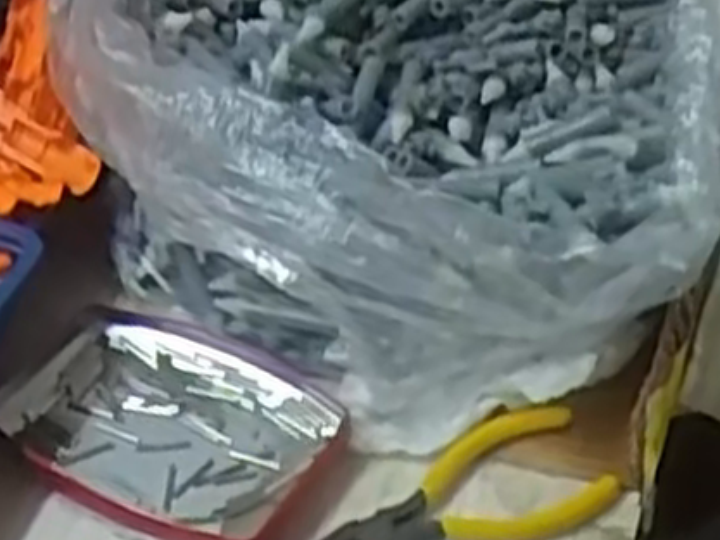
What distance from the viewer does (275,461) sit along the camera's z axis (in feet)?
1.546

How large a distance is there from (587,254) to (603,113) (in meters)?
0.096

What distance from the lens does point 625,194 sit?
47.2cm

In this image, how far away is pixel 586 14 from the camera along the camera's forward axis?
55.3 cm

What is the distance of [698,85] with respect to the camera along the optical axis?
0.479 m

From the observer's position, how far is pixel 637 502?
1.490 feet

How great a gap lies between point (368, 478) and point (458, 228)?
0.311ft

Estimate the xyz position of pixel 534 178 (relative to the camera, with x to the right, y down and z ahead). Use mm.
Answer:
(68, -36, 504)

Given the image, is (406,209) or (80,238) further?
(80,238)

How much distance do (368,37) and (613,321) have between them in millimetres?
182

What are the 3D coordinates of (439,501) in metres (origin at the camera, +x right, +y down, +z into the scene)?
(0.028, 0.081, 0.455)

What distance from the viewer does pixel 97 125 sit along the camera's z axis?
1.641 ft

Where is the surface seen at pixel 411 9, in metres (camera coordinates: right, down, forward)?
(0.023, -0.115, 0.572)

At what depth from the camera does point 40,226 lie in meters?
0.502

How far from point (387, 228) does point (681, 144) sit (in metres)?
0.112

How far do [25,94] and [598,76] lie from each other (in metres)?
0.241

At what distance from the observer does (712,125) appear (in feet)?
1.535

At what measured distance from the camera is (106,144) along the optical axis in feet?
1.640

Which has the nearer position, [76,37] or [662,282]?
[662,282]

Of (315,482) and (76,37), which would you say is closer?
(315,482)

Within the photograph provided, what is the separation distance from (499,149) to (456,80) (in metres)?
0.046
